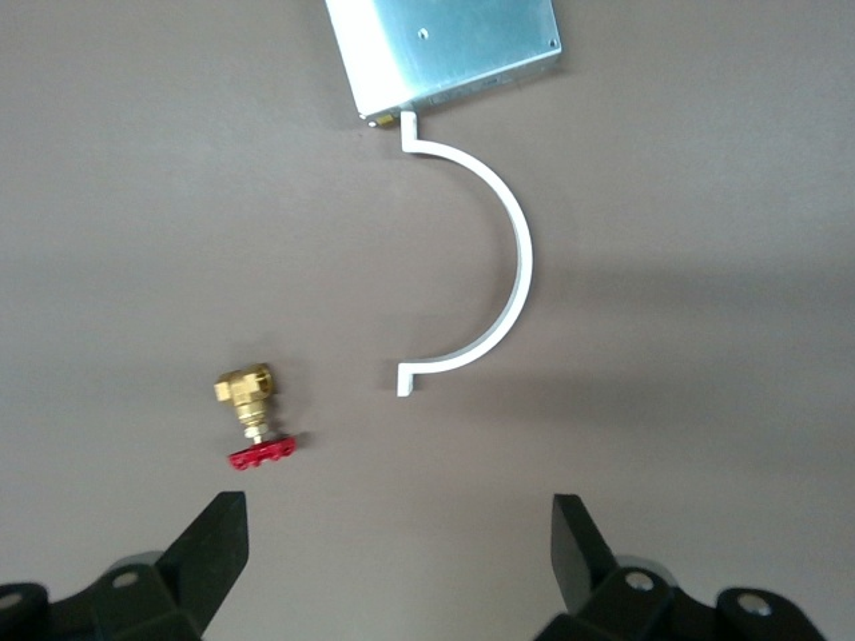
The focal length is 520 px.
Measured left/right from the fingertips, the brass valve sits 0.13 m to the left.
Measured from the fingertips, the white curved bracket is 0.21 m away.
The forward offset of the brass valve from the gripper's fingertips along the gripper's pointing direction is 0.23 m.
